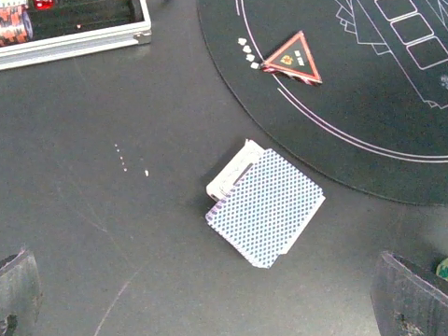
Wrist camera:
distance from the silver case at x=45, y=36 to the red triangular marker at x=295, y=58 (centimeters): 26.3
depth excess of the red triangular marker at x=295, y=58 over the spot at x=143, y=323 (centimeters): 8.1
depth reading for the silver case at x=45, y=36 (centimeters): 35.6
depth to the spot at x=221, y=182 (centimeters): 34.9
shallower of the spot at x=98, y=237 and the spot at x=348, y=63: spot at x=98, y=237
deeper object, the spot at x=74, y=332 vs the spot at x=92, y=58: spot at x=92, y=58
